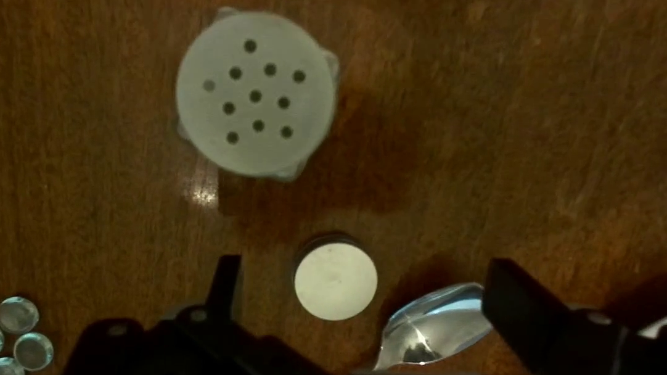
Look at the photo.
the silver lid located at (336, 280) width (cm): 4.2
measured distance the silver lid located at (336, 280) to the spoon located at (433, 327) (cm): 5.3
